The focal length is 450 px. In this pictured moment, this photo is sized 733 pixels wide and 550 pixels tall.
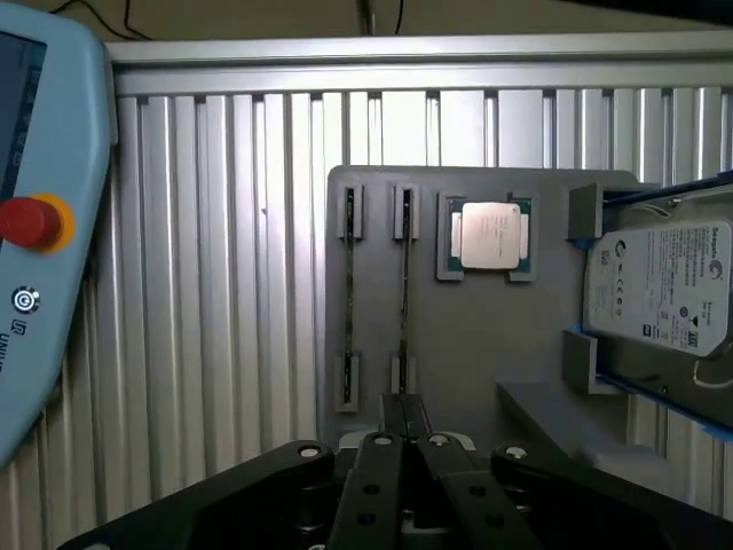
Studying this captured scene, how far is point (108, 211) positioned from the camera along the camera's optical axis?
31.2 cm

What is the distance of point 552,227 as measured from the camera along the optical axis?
0.984ft

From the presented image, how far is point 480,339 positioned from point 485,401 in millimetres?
43

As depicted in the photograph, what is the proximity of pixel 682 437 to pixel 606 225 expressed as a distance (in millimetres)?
167

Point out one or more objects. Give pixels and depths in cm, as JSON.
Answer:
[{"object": "ram", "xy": [404, 287], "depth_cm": 29.9}, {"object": "CPU", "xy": [487, 236], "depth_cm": 28.8}]

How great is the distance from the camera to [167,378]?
317 millimetres

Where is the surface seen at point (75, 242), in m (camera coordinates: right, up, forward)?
(-0.180, 0.023, 0.277)

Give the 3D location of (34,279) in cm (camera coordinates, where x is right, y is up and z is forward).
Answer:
(-20.5, 0.1, 27.7)

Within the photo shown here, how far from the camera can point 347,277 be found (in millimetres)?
303

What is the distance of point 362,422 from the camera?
30.6 centimetres

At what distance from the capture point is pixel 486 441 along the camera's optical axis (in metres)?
0.306

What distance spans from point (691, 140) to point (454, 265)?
18.7 cm

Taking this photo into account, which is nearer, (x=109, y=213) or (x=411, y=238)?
(x=411, y=238)

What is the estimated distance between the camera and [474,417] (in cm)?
30.6

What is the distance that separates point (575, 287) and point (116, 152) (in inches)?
12.94

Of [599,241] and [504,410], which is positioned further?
[504,410]

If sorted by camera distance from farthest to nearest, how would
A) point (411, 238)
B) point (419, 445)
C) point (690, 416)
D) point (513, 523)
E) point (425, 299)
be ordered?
point (425, 299), point (411, 238), point (690, 416), point (419, 445), point (513, 523)

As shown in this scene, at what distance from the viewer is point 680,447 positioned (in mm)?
314
